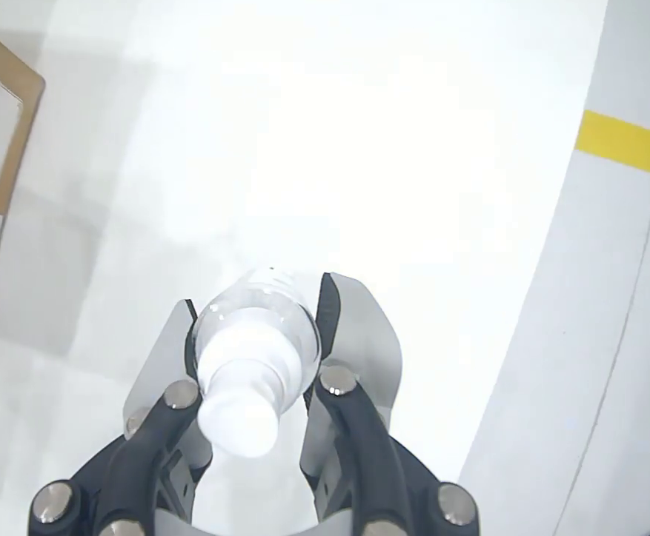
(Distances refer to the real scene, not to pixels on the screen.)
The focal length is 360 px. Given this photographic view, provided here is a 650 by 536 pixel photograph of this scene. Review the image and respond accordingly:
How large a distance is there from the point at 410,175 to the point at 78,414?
29.0 cm

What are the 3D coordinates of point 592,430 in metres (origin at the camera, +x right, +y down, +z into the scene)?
(0.559, 0.345, 0.781)

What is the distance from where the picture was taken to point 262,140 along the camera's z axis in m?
0.247

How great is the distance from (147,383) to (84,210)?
0.215 meters

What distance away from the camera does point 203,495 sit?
0.227 metres

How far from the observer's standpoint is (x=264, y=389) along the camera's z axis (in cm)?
7.4

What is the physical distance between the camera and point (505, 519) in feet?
2.477

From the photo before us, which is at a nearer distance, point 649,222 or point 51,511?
point 51,511

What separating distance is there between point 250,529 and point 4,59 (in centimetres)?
37.4

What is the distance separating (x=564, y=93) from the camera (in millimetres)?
251

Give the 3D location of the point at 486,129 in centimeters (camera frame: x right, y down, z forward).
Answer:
(10.3, -8.6, 24.8)

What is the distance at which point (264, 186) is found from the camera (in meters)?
0.245

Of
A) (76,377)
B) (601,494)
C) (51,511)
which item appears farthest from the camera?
(601,494)

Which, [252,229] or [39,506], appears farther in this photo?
[252,229]

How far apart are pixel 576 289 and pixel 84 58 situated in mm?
944

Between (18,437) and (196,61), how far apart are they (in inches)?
12.41

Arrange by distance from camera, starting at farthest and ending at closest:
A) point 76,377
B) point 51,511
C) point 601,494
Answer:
point 601,494, point 76,377, point 51,511

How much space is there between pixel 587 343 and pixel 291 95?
849 millimetres

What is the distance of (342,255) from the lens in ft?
0.793

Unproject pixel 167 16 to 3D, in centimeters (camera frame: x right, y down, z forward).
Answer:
(-11.6, -18.5, 25.3)

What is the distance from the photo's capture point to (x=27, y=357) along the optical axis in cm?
23.6

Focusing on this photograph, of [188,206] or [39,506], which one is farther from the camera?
[188,206]

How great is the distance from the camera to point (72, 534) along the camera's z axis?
0.056m
